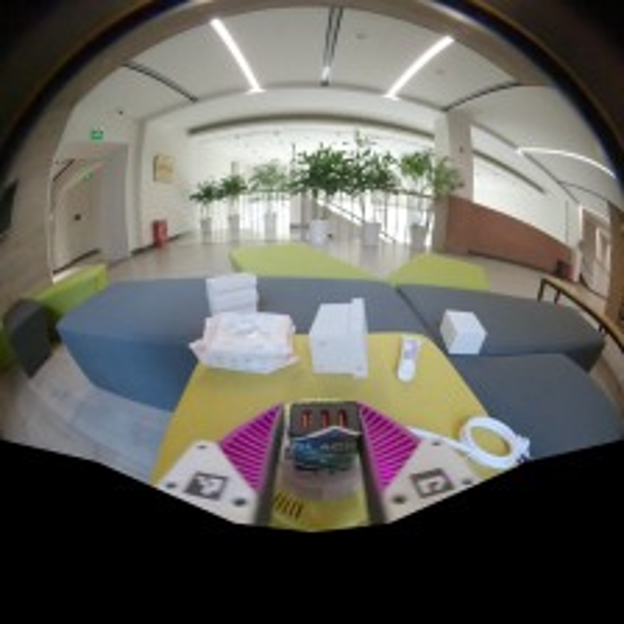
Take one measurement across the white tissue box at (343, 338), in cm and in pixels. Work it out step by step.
Physical span ≈ 7.1 cm
Opposite edges: (310, 338), (366, 338)
Span in the image = 366 − 310 = 56 px
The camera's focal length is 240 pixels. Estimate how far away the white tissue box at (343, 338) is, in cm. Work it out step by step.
Distance from the camera = focal length × physical span ÷ span in the image = 240 × 7.1 ÷ 56 = 30.4 cm
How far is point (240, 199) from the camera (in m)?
5.249
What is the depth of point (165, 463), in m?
0.180
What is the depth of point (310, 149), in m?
5.624
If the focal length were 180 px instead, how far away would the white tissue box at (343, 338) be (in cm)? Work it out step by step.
Distance from the camera = focal length × physical span ÷ span in the image = 180 × 7.1 ÷ 56 = 22.8 cm
